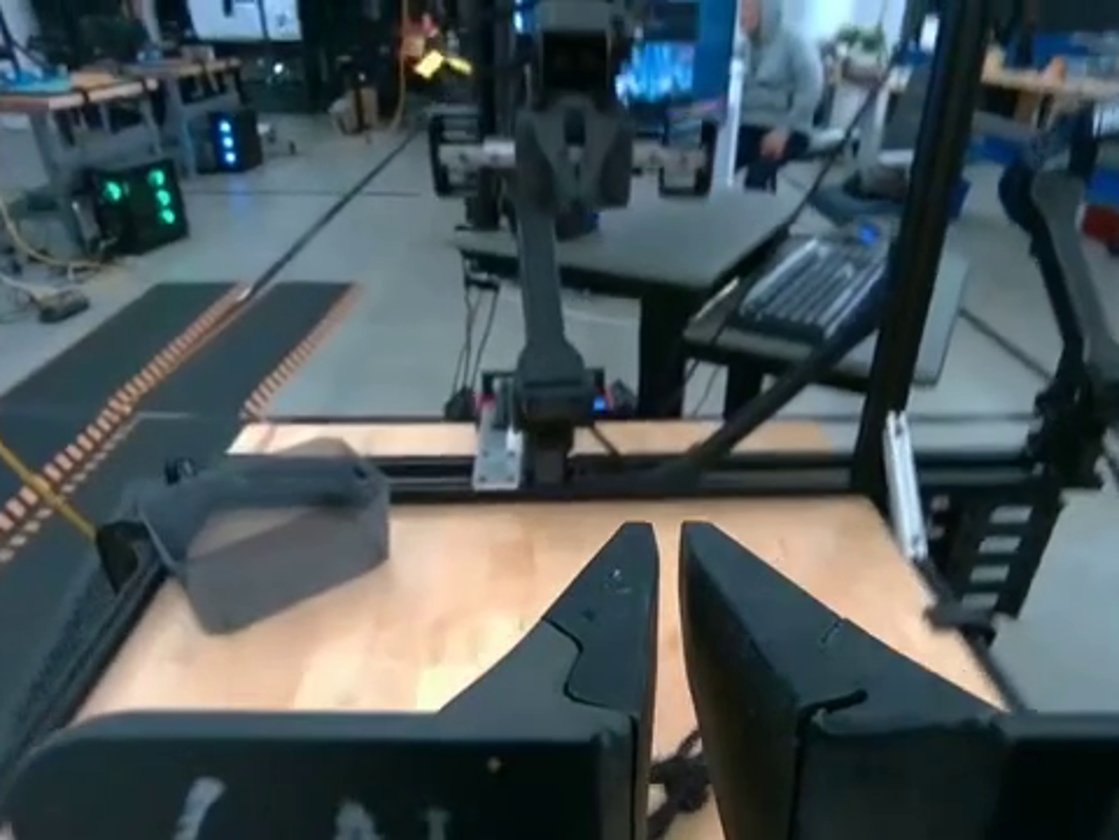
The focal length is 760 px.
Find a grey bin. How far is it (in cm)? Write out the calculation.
Position in the image: (241, 540)
Endpoints: (170, 572), (383, 477)
Apparent span = √((383 − 170)² + (572 − 477)²) = 233 px
True span ≈ 19.8 cm
Depth = focal length × true span / apparent span = 760 × 19.8 / 233 = 64.6 cm
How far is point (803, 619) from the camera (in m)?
0.072
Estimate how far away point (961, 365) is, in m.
3.244
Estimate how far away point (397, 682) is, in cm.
60.7
